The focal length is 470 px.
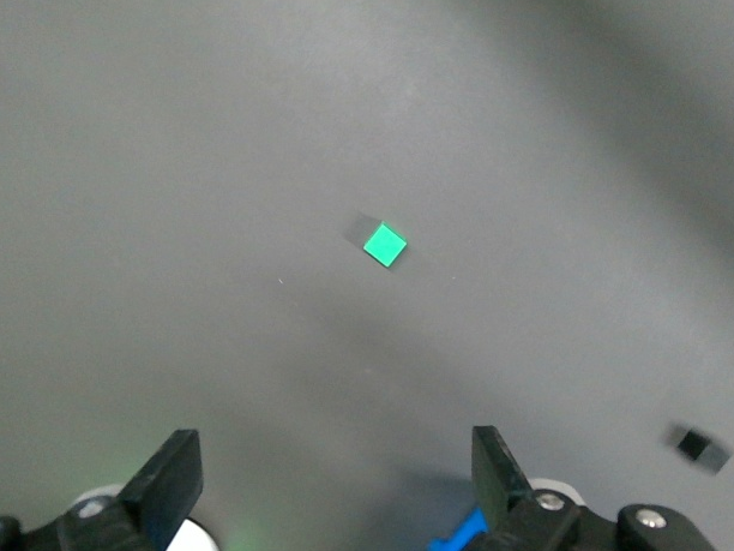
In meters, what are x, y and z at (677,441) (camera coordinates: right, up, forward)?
(0.404, -0.216, 0.597)

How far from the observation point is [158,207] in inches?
22.06

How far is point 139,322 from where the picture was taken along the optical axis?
59.7 centimetres

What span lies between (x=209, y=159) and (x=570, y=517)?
1.755 ft

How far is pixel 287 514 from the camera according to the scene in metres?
0.654

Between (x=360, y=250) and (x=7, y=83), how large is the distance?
1.474 feet

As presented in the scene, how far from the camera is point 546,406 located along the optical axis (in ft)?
1.953

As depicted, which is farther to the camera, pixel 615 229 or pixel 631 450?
pixel 631 450

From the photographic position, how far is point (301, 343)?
1.943ft

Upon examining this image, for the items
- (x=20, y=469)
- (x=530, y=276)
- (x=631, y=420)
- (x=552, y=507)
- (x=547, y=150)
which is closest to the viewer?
(x=552, y=507)

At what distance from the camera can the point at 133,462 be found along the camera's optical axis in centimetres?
64.8

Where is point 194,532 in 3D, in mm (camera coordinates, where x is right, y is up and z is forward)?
(-245, -365, 650)

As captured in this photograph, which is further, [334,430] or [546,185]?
[334,430]

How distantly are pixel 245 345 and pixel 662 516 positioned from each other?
549mm

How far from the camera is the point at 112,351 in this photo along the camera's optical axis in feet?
1.996

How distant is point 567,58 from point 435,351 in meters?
0.364

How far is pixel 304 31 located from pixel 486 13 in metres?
0.196

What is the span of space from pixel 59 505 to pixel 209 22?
0.696 metres

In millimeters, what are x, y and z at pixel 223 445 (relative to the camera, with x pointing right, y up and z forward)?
(-197, -234, 633)

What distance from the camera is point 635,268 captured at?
548 millimetres

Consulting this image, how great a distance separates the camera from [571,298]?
560 mm

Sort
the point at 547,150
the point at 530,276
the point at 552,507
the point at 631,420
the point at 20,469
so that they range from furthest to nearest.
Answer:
the point at 20,469 > the point at 631,420 > the point at 530,276 > the point at 547,150 > the point at 552,507

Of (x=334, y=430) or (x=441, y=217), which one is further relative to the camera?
(x=334, y=430)
